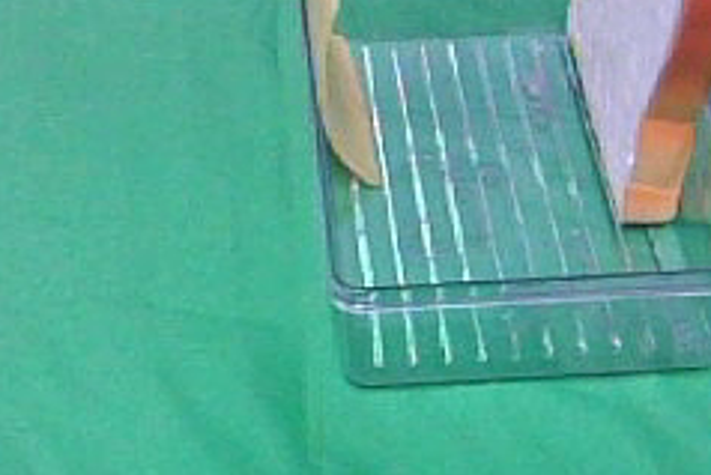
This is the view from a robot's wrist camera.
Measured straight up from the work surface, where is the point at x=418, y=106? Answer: 0.0 inches
